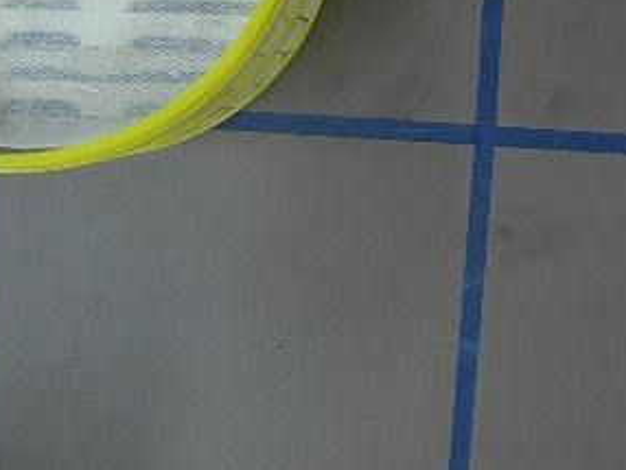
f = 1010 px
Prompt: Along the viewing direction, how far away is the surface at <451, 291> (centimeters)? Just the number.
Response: 49.5

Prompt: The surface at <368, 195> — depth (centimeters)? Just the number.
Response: 49.2

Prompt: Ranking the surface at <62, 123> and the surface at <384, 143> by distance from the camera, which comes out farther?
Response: surface at <384, 143>

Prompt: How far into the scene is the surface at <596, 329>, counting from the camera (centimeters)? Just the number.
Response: 49.1

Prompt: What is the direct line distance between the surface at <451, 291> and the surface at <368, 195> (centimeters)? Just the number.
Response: 6.2

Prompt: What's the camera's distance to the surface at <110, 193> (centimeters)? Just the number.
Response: 50.3

